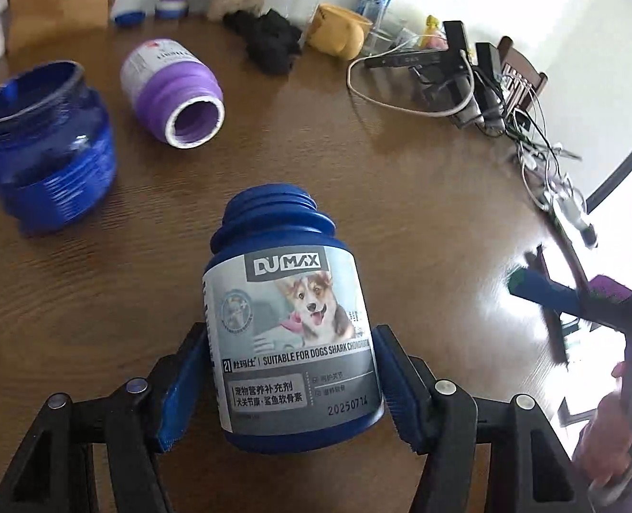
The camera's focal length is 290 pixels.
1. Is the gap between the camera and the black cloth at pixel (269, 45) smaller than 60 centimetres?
Yes.
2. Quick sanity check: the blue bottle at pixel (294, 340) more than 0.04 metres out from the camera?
Yes.
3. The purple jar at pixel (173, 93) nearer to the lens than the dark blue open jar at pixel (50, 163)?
No.
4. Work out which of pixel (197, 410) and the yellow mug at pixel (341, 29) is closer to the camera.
pixel (197, 410)
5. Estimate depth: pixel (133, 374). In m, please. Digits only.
0.111
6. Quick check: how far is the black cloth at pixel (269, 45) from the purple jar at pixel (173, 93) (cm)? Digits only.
20.1
